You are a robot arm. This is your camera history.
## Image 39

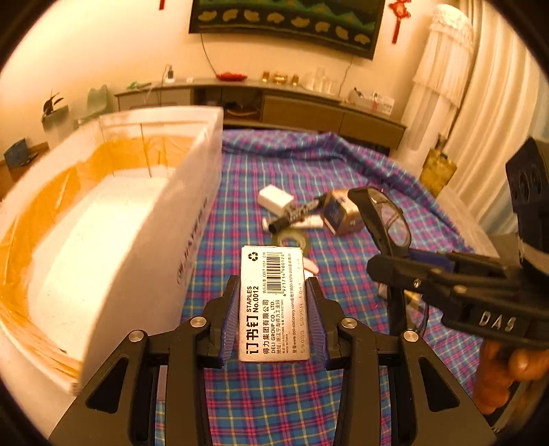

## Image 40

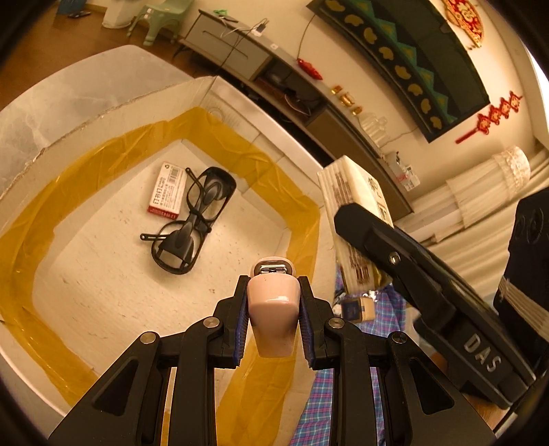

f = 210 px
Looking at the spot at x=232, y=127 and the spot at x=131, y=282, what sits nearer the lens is the spot at x=131, y=282.
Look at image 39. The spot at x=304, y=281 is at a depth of 11.7 centimetres.
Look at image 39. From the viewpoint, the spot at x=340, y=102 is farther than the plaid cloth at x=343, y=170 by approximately 85.1 centimetres.
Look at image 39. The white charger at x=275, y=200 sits 28.2 centimetres from the camera.
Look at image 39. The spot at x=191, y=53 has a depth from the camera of 112.4 centimetres.
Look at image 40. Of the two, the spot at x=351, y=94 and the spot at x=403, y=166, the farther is the spot at x=403, y=166.
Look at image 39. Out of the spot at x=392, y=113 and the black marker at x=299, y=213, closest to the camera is the black marker at x=299, y=213.
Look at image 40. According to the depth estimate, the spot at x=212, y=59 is 102.6 centimetres from the camera.
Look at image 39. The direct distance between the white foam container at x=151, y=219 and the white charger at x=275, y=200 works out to 19.6 centimetres.
